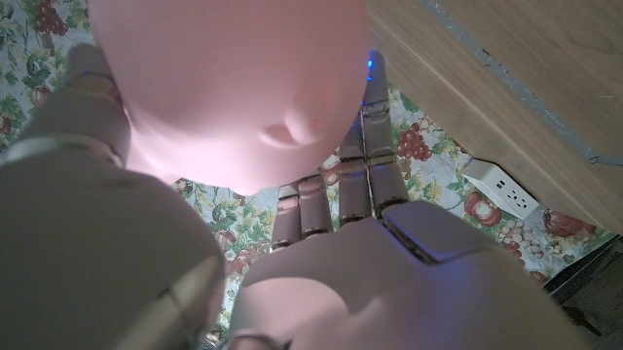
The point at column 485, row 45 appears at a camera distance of 232 mm.
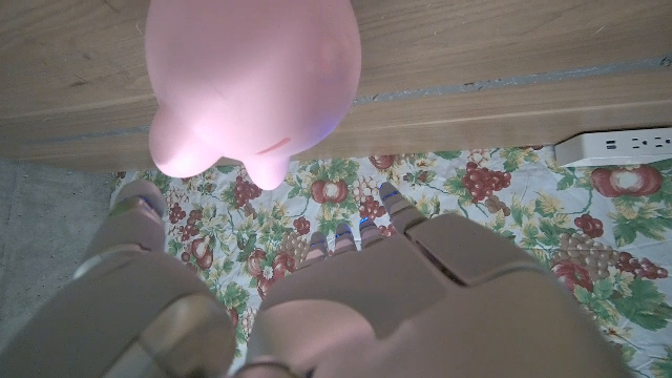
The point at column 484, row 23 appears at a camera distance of 196 mm.
